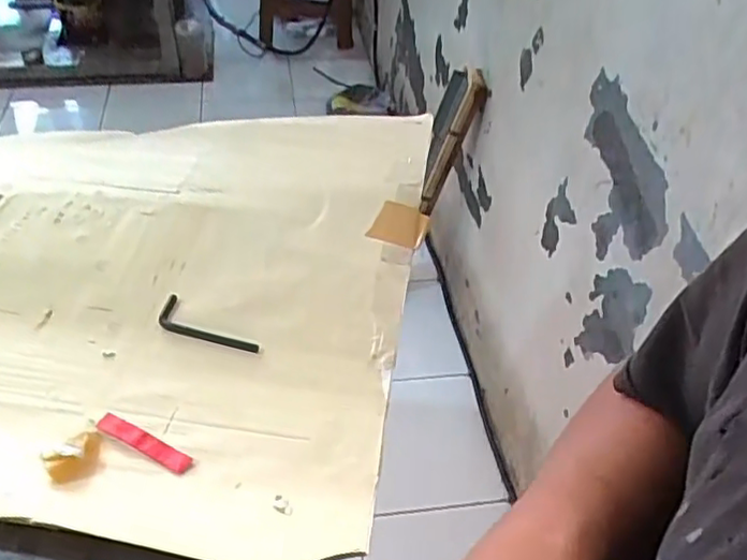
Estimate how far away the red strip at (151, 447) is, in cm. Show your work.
Endpoints: (101, 418), (189, 468)
Physical size: about 5.8 cm
Apparent size = sqrt((189 - 101)^2 + (468 - 418)^2) = 101 px
Focal length: about 690 px
Depth = focal length * physical size / apparent size = 690 * 5.8 / 101 = 39.6 cm
